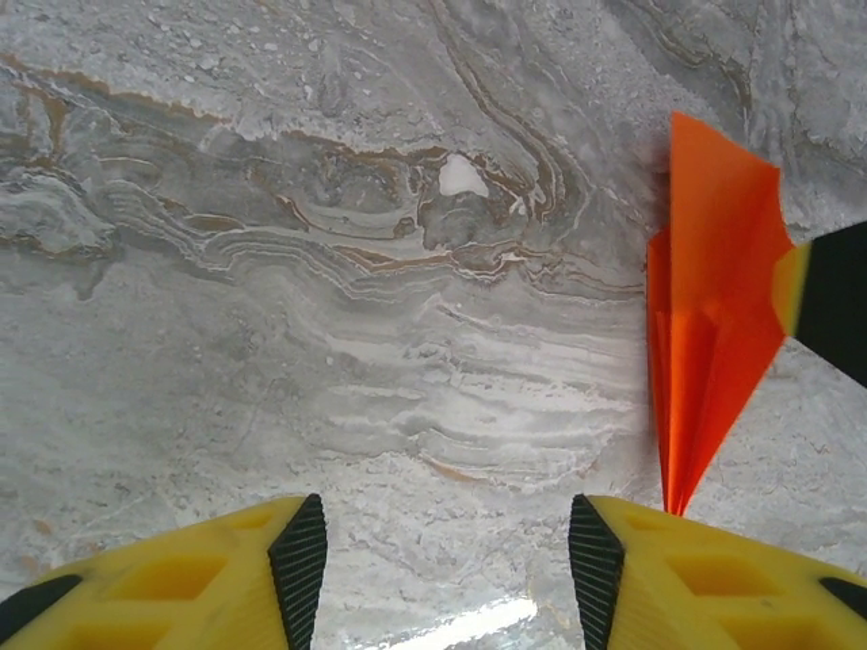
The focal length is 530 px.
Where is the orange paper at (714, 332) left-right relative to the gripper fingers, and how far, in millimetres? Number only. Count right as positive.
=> 122
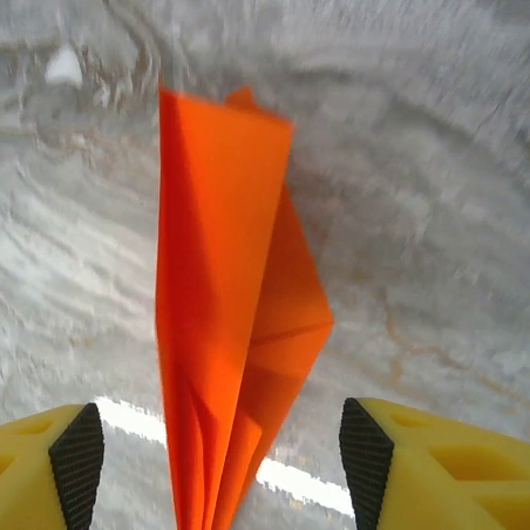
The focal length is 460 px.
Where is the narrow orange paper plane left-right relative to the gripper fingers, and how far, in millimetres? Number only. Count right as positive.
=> 9
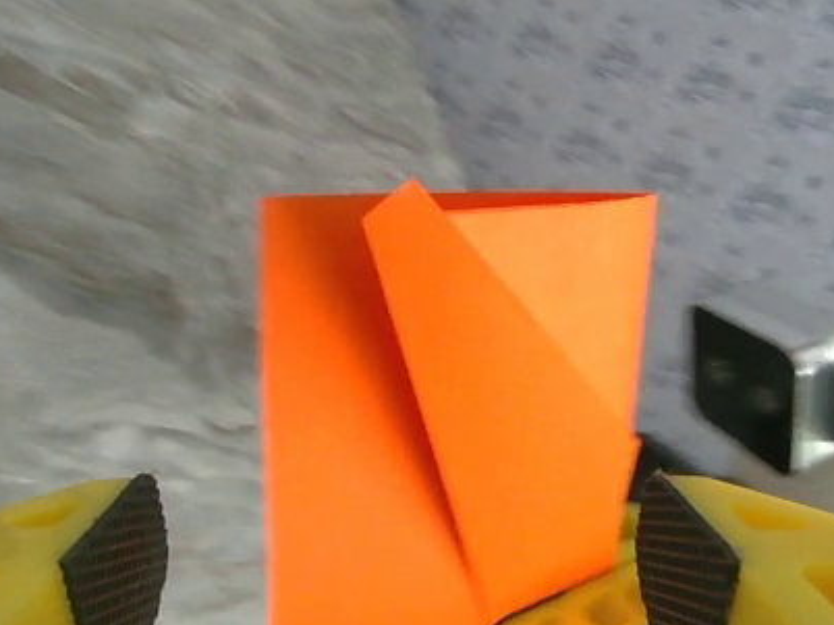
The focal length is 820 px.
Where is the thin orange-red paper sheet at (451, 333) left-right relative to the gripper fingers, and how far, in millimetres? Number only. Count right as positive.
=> 10
